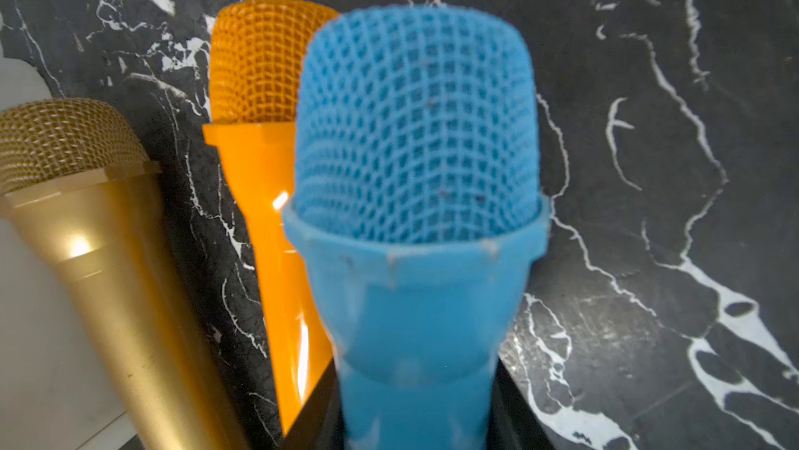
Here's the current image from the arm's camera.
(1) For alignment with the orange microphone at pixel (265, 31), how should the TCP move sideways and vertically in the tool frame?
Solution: left 4.8 cm; up 8.2 cm
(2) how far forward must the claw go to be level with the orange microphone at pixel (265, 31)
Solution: 3.5 cm
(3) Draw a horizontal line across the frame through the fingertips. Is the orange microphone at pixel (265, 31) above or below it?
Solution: above
